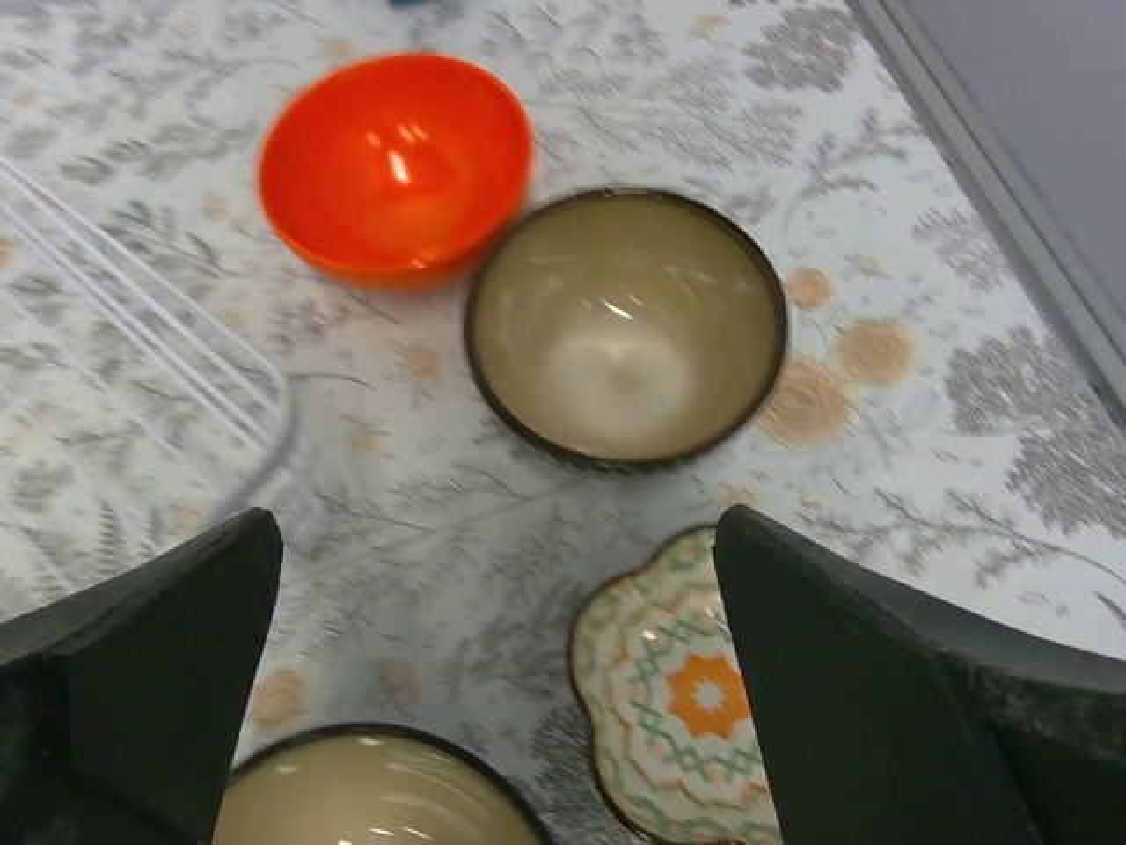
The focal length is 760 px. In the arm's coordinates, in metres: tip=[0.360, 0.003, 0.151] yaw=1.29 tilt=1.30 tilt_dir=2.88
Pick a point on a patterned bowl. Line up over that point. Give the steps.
Patterned bowl: pixel (660, 690)
Where the gripper would land: (536, 642)
Offset right in the picture ≈ 0.043 m
Offset up in the picture ≈ -0.019 m
Picture right, in the arm's axes = (cos(yaw), sin(yaw)) = (cos(1.29), sin(1.29)) = (0.277, 0.961)
Picture up, in the arm's axes = (-sin(yaw), cos(yaw)) = (-0.961, 0.277)
Move = offset right * picture right + offset up * picture up = 0.043 * (0.277, 0.961) + (-0.019) * (-0.961, 0.277) = (0.030, 0.036) m
Target = tip + move = (0.360, 0.003) + (0.030, 0.036) = (0.390, 0.039) m
Length of the move = sqrt(0.030^2 + 0.036^2) = 0.047 m
Lined up before moving (within 0.02 m)? 0.047 >= 0.02, so no
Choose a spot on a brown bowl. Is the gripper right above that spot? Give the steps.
Brown bowl: pixel (354, 782)
Where the gripper would land: (536, 642)
Offset right in the picture ≈ -0.050 m
Offset up in the picture ≈ -0.048 m
Picture right, in the arm's axes = (cos(yaw), sin(yaw)) = (cos(1.29), sin(1.29)) = (0.277, 0.961)
Picture up, in the arm's axes = (-sin(yaw), cos(yaw)) = (-0.961, 0.277)
Move = offset right * picture right + offset up * picture up = -0.050 * (0.277, 0.961) + (-0.048) * (-0.961, 0.277) = (0.032, -0.061) m
Target = tip + move = (0.360, 0.003) + (0.032, -0.061) = (0.392, -0.058) m
Length of the move = sqrt(0.032^2 + (-0.061)^2) = 0.069 m
Lined up (within 0.02 m)? 0.069 >= 0.02, so no
